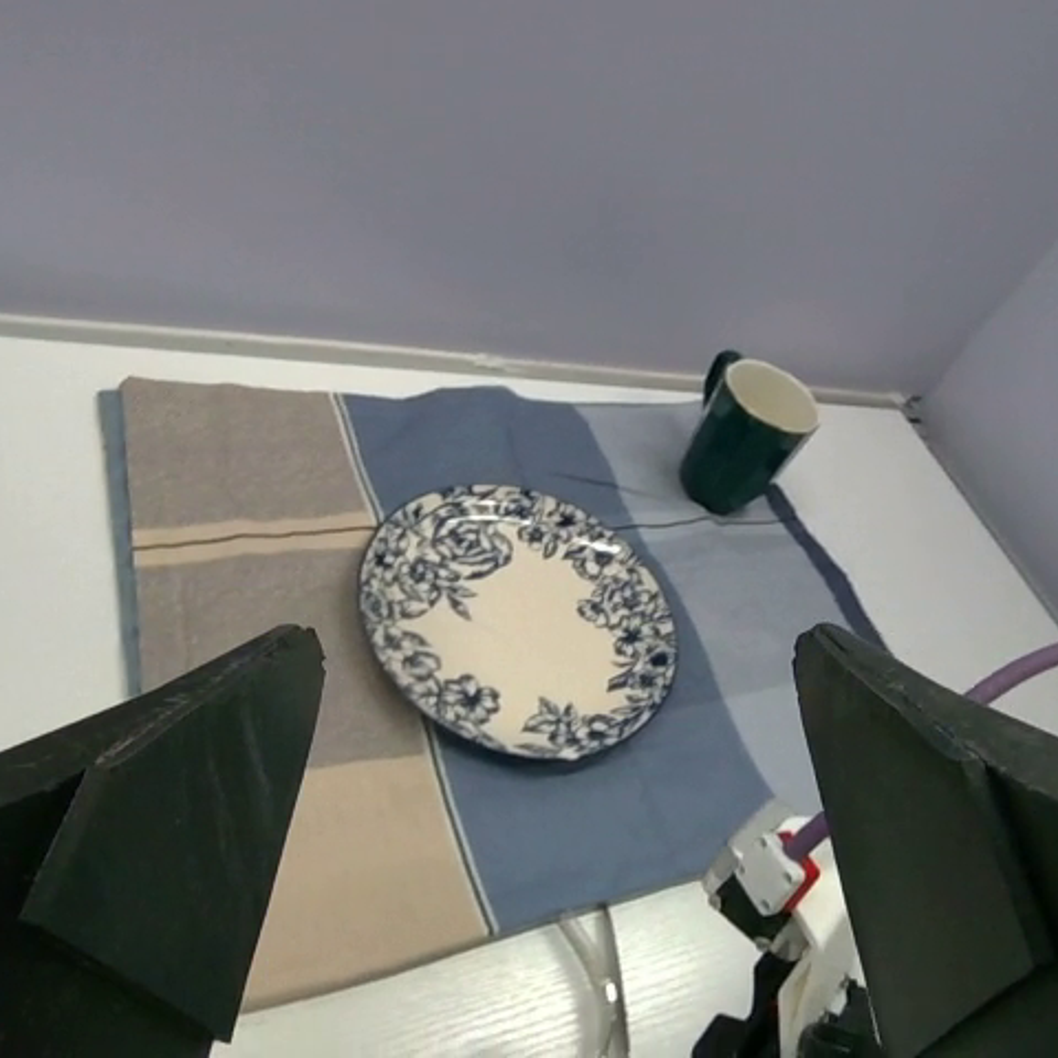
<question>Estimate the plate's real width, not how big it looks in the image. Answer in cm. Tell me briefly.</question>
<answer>About 21.2 centimetres, judging by the image.</answer>
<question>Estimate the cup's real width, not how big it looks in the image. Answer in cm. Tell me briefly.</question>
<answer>About 7.7 centimetres, judging by the image.</answer>
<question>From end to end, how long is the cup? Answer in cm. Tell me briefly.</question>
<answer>Looks like 12.4 centimetres.</answer>
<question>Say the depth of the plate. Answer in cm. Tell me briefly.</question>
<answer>Approximately 56.9 centimetres.</answer>
